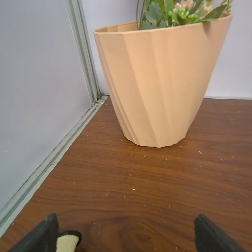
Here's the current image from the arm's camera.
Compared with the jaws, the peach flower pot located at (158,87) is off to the right.
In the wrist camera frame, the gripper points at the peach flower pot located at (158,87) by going up.
